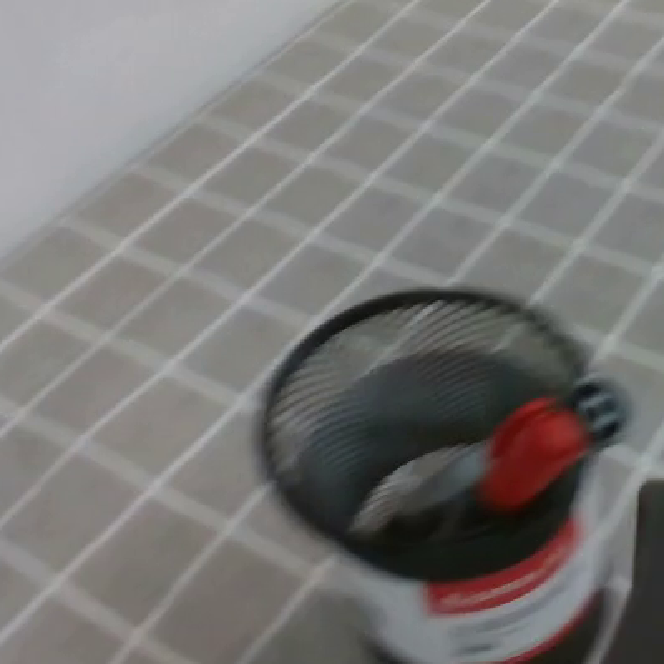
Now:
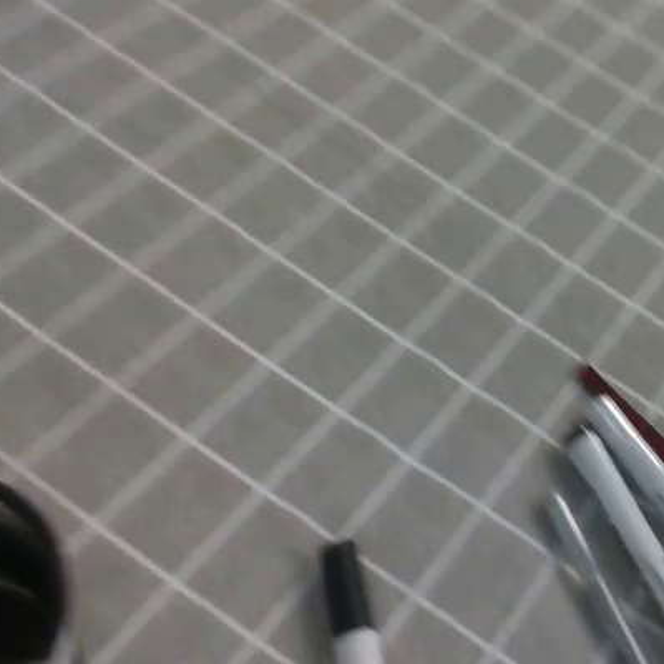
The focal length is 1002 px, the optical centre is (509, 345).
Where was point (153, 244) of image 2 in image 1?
[533, 202]
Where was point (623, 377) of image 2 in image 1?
out of view
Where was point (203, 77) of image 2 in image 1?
[541, 76]
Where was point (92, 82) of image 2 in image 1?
[449, 101]
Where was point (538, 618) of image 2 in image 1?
out of view
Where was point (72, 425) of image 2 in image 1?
hidden
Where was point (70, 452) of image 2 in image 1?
hidden
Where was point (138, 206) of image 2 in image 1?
[512, 178]
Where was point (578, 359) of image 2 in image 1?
out of view
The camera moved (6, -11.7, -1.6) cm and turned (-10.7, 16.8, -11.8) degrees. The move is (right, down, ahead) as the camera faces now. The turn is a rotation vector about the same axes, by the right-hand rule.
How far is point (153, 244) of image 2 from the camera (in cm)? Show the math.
Same point in image 1: (533, 202)
Lens distortion: small
With the camera's turn undone = (533, 202) rotated by (10.7, -16.8, 11.8) degrees = (280, -28)
Disparity in y = -28 - 244 = -272 px
Pixels from centre = -28 - 345 = -373 px
Depth = (focal length * move down - pixels from centre * move ahead) / disparity = (1002 * (-11.7) - (-373) * (-1.6)) / (-272) = (-11723.4 - 596.8) / (-272) = -12320.2 / (-272) = 45.3 cm
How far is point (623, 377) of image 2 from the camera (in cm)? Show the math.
Same point in image 1: out of view, so can't triangulate
Estimated depth ~ 47.7 cm
